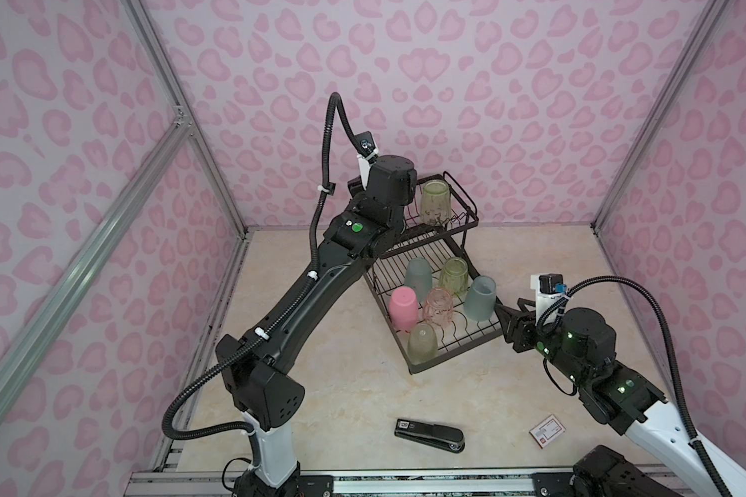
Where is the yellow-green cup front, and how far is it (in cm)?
(422, 338), 85.3 cm
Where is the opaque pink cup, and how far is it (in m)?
(402, 302), 0.895 m
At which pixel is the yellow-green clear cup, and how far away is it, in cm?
(452, 275), 96.8 cm
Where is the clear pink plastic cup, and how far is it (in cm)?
(437, 304), 97.0 cm
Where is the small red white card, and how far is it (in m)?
(549, 429), 0.822 m
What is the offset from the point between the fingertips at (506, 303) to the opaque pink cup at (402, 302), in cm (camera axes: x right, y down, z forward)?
-20.8, 1.4, 14.4
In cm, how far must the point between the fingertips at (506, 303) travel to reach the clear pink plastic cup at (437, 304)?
25.1
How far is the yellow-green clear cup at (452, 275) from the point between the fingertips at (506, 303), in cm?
23.5
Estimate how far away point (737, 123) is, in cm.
76.8
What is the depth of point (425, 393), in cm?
88.5
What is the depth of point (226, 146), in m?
1.030
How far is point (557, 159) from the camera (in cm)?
108.2
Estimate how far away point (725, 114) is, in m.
0.793
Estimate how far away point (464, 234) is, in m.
1.011
